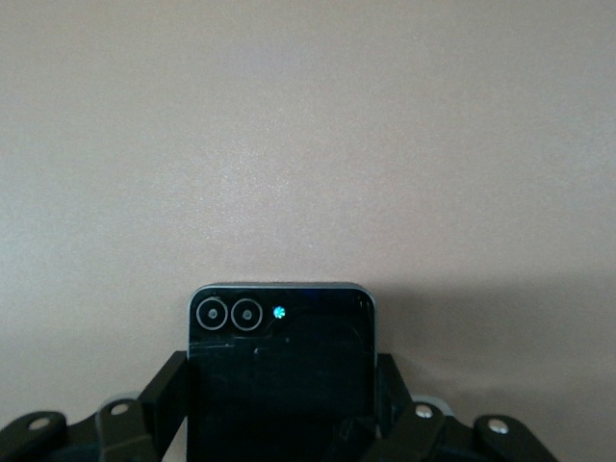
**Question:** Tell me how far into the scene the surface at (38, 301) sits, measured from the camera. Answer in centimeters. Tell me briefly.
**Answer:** The depth of the surface at (38, 301) is 16.9 cm.

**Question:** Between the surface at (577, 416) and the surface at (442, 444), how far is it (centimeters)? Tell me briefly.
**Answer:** The Euclidean distance from the surface at (442, 444) to the surface at (577, 416) measures 7.8 cm.

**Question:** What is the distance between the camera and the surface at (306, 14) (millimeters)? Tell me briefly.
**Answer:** The estimated depth of the surface at (306, 14) from the camera is 164 mm.

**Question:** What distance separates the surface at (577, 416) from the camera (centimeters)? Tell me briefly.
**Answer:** In camera coordinates, the surface at (577, 416) has a depth of 14.0 cm.

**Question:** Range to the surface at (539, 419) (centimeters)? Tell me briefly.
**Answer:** The distance between the lens and the surface at (539, 419) is 14.2 cm.

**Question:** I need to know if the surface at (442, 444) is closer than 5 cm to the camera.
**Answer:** no

